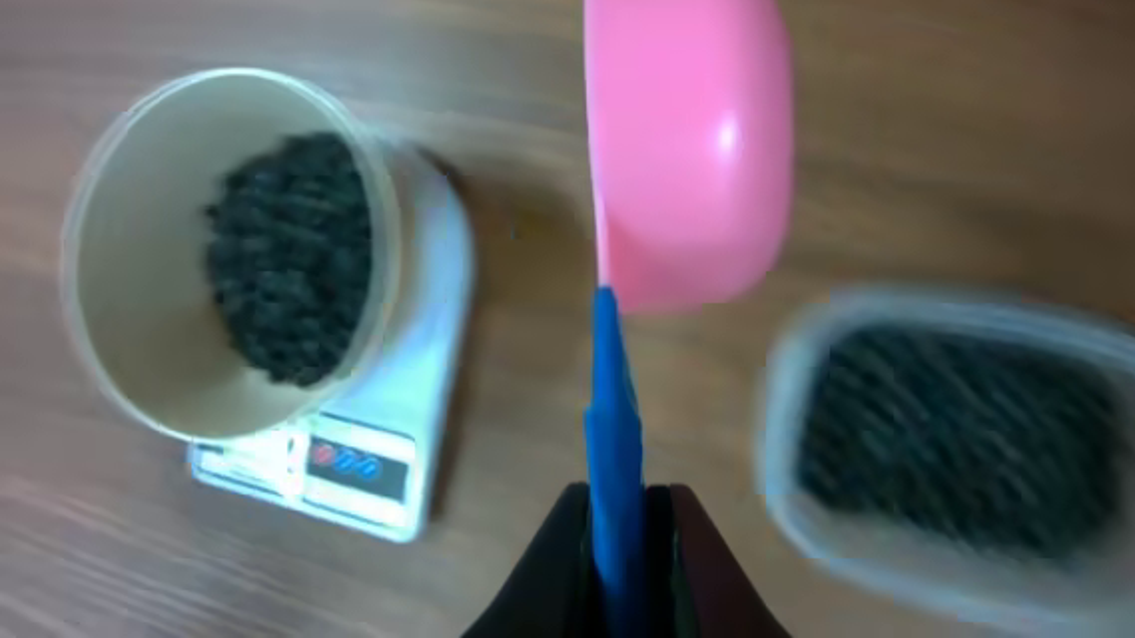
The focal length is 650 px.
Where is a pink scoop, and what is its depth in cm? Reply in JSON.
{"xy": [687, 120], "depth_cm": 12.6}
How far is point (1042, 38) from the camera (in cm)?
31.8
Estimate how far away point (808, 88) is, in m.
0.34
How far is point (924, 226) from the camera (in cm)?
32.4
